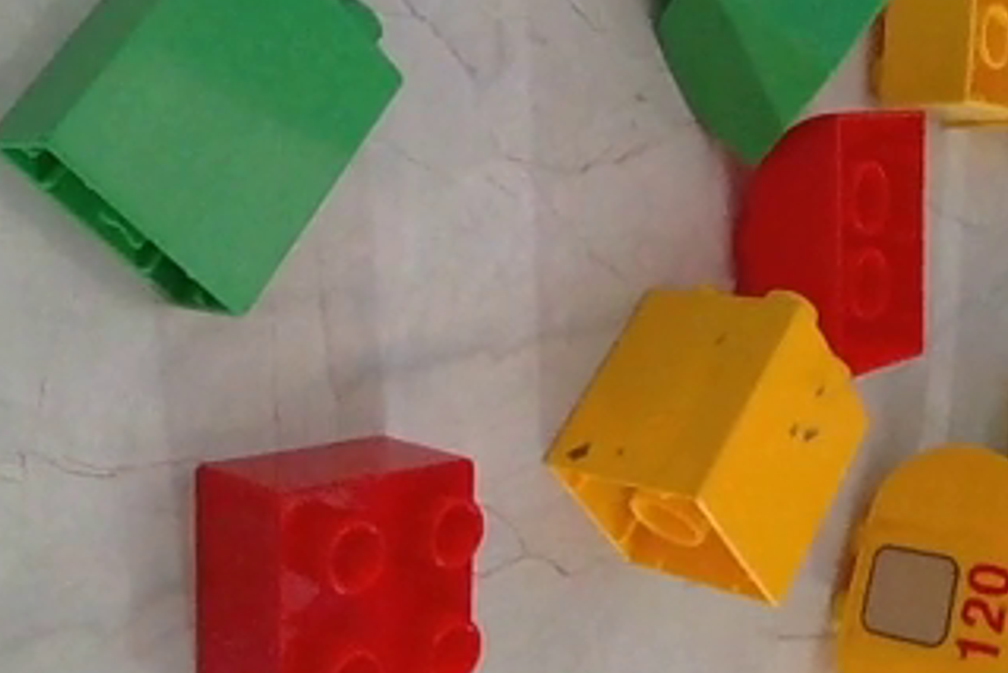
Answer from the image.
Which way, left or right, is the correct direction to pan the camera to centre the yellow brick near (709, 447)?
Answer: right
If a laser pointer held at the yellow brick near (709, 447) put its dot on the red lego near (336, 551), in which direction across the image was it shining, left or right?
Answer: left
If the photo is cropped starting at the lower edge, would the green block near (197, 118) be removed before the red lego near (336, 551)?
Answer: no
